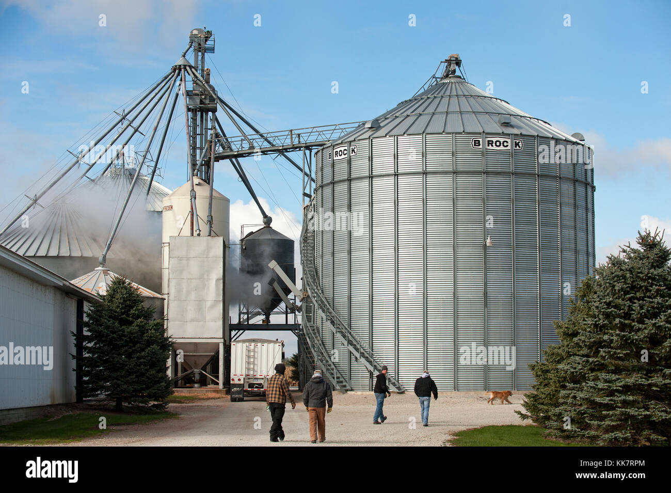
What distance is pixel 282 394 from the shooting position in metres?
21.9

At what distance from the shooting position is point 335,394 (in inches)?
1827

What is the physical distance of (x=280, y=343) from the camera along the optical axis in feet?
164

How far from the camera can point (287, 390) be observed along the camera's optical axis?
2234 centimetres

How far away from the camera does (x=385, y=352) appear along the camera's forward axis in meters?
46.9

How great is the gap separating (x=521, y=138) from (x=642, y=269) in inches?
1050

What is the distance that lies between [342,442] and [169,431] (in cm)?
833

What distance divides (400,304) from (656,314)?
25363 mm

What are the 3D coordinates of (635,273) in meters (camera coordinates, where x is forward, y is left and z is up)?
(21.95, -8.25, -0.75)

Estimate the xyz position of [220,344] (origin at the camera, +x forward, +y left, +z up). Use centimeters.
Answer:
(5541, 801, -681)

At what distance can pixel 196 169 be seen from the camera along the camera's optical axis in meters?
66.4

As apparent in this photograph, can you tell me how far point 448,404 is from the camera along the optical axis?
4200cm

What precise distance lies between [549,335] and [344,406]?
1309 cm

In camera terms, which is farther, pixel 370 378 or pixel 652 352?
pixel 370 378

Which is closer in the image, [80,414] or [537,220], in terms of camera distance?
[80,414]

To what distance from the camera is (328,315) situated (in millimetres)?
49656

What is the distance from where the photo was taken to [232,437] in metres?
23.6

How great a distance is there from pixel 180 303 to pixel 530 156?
25573 millimetres

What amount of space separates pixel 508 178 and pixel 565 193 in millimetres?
4109

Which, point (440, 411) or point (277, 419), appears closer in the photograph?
point (277, 419)

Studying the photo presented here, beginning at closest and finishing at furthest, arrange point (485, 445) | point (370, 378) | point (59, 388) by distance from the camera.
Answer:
1. point (485, 445)
2. point (59, 388)
3. point (370, 378)

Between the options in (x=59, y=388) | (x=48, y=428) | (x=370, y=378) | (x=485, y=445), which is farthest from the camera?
(x=370, y=378)

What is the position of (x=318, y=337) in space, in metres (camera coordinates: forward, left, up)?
(50.56, 1.06, -5.79)
